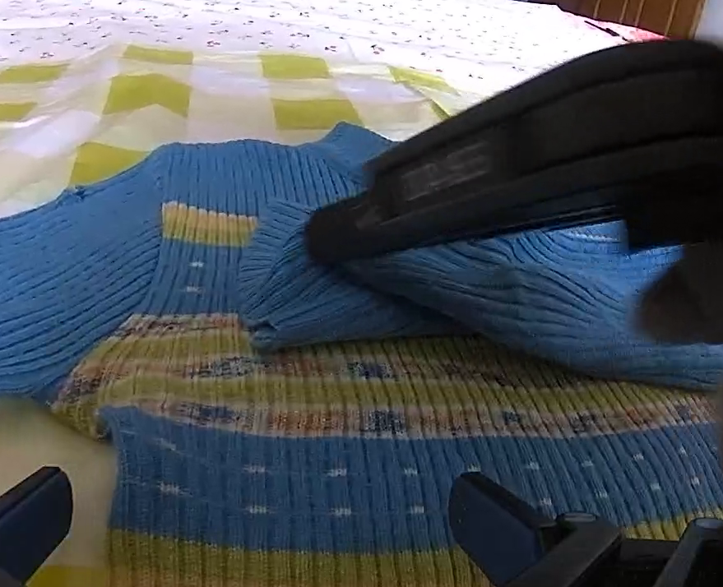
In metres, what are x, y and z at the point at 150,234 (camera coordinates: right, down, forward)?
(-0.082, -0.024, 0.229)

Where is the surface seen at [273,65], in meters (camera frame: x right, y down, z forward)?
(-0.067, -0.188, 0.474)

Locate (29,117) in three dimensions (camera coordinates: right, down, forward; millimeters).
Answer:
(-200, -113, 327)

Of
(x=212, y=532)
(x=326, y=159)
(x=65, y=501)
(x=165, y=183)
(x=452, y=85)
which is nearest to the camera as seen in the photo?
(x=65, y=501)

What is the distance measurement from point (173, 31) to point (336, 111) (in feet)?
0.86

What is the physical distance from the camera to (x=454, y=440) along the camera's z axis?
18.5 cm

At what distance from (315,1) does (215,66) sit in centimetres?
36.0

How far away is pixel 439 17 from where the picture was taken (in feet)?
2.59

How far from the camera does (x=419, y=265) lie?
20.9 cm

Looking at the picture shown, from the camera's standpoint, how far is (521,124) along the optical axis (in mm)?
88

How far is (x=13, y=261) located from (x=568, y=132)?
0.20 meters

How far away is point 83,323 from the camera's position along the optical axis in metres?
0.18

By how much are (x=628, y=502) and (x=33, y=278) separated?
21.8cm

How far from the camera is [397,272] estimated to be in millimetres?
204

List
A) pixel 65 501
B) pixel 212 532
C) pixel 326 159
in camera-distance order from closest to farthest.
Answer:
pixel 65 501, pixel 212 532, pixel 326 159

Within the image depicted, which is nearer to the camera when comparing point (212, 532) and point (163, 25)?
point (212, 532)

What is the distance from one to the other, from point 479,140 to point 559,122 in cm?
1.7

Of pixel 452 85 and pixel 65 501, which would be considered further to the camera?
pixel 452 85

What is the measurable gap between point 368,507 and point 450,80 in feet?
1.51

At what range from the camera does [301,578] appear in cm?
14.0

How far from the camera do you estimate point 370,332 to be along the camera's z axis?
210 mm

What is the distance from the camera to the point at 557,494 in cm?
17.4
